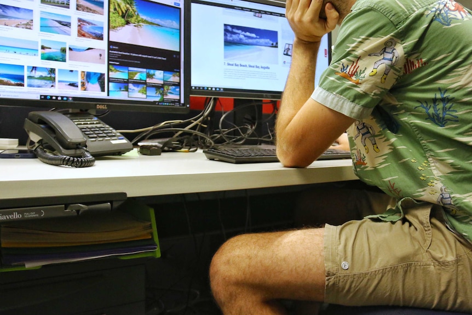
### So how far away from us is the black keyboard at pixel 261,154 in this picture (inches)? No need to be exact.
50in

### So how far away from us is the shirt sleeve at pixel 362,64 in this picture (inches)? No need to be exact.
41in

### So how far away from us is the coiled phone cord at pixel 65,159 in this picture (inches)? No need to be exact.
42in

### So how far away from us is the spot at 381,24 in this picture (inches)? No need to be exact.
41in

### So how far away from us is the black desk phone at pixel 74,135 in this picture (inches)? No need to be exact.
45in

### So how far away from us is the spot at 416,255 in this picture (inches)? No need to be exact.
41in

